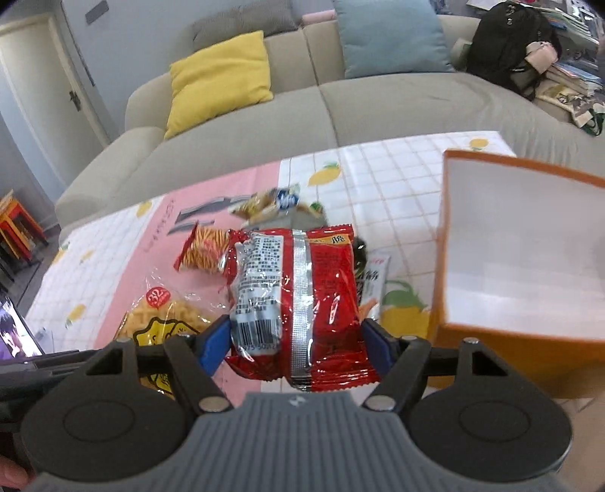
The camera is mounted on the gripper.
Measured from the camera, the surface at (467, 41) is 717mm away.
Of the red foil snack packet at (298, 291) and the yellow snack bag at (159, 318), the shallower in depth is the red foil snack packet.
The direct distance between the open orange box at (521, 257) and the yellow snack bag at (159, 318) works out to 381mm.
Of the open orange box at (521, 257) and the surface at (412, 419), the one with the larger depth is the open orange box at (521, 257).
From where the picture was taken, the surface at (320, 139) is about 621mm away.
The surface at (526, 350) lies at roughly 122mm from the camera.
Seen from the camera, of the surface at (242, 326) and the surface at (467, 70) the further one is the surface at (467, 70).
